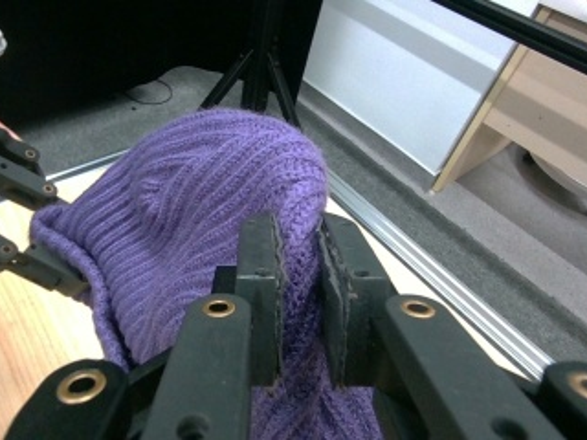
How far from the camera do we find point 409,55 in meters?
1.367

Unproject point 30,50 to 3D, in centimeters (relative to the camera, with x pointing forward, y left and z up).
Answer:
(119.2, 83.4, 53.9)

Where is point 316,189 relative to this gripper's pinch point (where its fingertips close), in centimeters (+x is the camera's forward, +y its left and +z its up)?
(0.6, -0.7, 1.5)

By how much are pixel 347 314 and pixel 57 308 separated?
1.310 ft

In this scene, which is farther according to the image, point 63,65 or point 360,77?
point 360,77

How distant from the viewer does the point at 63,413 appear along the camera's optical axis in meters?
0.048

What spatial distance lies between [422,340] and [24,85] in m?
1.565

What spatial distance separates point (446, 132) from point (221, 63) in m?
0.956

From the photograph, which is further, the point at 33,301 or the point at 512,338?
the point at 512,338

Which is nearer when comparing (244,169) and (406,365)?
(406,365)

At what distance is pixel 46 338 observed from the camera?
1.189 ft

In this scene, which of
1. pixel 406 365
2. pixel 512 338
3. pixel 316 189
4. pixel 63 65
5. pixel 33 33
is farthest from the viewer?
pixel 63 65

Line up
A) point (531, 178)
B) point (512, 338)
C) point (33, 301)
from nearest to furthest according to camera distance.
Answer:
point (33, 301), point (512, 338), point (531, 178)

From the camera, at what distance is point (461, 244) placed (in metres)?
1.377

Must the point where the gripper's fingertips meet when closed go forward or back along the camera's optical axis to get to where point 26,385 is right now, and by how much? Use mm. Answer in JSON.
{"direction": "forward", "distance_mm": 219}

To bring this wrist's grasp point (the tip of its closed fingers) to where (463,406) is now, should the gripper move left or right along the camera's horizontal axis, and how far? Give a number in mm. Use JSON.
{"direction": "right", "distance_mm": 21}

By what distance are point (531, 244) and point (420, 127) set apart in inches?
21.66

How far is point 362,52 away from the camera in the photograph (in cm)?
150.0

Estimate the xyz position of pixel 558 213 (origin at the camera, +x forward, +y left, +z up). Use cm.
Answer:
(157.0, -99.0, 2.4)

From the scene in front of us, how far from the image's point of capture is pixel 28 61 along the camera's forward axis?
120.9 centimetres

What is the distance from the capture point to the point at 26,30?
115.0cm

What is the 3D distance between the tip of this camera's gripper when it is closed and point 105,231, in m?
0.114

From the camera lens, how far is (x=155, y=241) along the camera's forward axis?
0.167 meters

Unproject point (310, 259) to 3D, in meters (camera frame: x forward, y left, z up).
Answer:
(0.098, -0.004, -0.010)

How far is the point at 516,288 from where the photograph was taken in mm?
1292

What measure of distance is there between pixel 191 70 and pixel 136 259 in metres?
1.872

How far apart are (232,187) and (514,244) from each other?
150.1cm
